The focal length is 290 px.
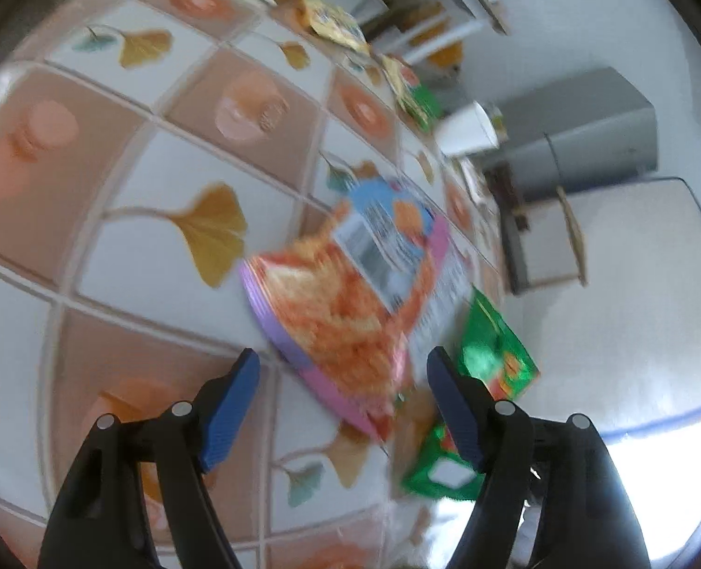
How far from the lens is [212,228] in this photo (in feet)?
0.392

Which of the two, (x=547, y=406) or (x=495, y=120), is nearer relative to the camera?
(x=547, y=406)

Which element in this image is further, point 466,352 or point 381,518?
point 466,352

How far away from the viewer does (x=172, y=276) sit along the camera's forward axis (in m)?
0.102

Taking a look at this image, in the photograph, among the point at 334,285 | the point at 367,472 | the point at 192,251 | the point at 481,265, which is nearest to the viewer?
the point at 192,251

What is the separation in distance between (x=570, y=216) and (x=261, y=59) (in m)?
1.302

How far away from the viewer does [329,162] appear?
0.622 feet

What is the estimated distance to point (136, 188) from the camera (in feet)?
0.304

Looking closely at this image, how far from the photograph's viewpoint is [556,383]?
107.5 centimetres

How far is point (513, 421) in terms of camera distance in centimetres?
6.6

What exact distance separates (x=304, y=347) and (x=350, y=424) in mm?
61

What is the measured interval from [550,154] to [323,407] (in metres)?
1.938

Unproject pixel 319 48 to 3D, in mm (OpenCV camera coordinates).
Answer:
(-31, -245, 221)

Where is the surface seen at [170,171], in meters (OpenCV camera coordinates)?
(-0.083, -0.052, 0.106)

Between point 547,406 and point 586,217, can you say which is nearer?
point 547,406

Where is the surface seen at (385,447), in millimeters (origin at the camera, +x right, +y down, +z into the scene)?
(24, 110, 169)

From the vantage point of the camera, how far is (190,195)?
11.3cm

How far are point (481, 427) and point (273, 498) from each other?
105 millimetres

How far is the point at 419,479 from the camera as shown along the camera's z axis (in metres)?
0.172

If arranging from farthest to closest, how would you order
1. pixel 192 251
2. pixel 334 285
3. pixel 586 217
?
pixel 586 217, pixel 334 285, pixel 192 251

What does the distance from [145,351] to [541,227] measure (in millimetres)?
1926

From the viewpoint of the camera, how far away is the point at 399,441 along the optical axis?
0.594 feet

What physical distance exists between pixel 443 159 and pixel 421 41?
1342mm
